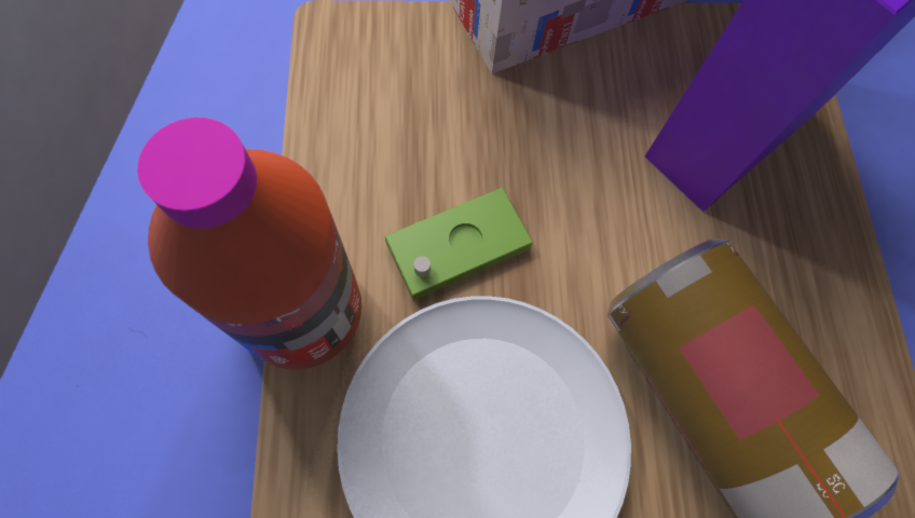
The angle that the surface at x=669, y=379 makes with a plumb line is 18 degrees.
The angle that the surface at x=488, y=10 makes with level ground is 90 degrees.
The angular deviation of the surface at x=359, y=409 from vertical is 59 degrees.
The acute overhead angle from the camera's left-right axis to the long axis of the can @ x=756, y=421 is 62 degrees.
